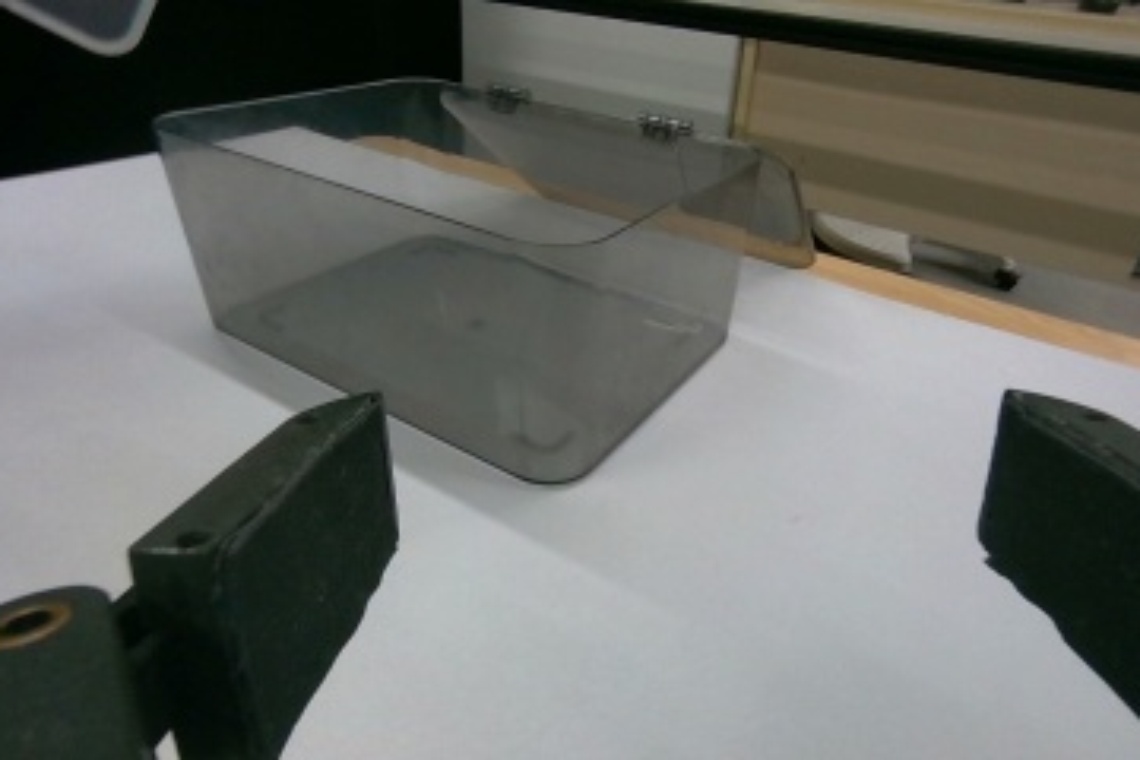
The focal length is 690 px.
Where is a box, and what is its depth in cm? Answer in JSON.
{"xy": [463, 245], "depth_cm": 21.9}
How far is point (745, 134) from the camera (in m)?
1.47
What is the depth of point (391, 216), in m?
0.23
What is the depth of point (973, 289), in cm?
187.4
